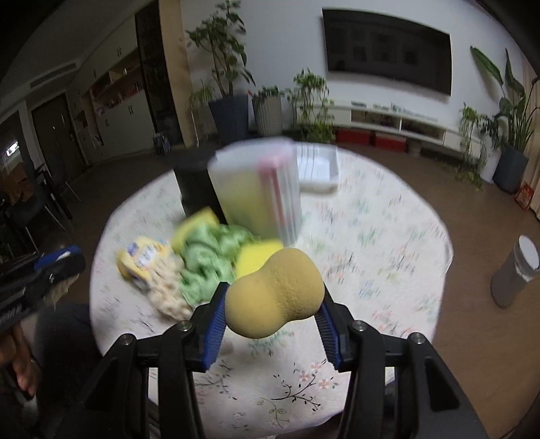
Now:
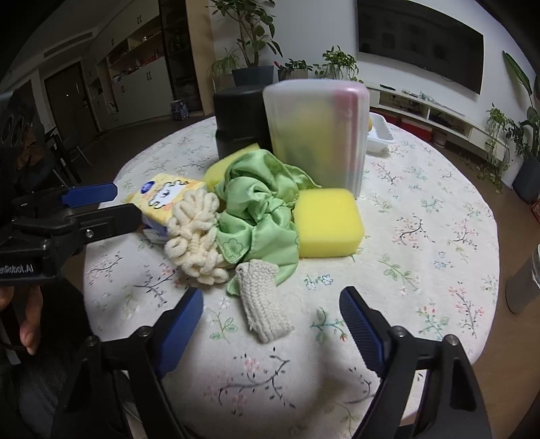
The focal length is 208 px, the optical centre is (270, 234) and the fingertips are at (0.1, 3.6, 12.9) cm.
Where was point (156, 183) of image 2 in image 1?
[139, 246]
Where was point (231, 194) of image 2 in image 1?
[187, 257]
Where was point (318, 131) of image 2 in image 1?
[249, 199]
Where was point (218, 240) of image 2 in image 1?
[182, 290]
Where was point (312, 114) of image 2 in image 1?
[243, 186]
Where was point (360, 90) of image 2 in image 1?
[281, 158]
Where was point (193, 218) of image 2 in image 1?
[164, 278]
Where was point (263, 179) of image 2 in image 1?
[209, 245]
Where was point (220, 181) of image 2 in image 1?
[181, 246]
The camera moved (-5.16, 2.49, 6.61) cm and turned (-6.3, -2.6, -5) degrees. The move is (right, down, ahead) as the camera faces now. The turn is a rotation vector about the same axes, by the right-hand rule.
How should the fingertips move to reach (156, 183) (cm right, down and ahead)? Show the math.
In image 1: (139, 246)
Lens distortion: too large to triangulate
Depth by eye ≈ 17.7 cm
Right of the camera ≈ -11.1 cm
Down from the camera ≈ -5.0 cm
From the fingertips = (right, down, depth) − fingertips = (-11.1, -5.0, 17.7) − (0.1, 3.6, 12.9) = (-11.2, -8.6, 4.8) cm
Between the fingers? no
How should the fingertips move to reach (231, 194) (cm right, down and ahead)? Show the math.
In image 1: (187, 257)
Lens distortion: too large to triangulate
Depth by eye ≈ 15.3 cm
Right of the camera ≈ -3.0 cm
Down from the camera ≈ -3.1 cm
From the fingertips = (right, down, depth) − fingertips = (-3.0, -3.1, 15.3) − (0.1, 3.6, 12.9) = (-3.1, -6.7, 2.4) cm
Between the fingers? no
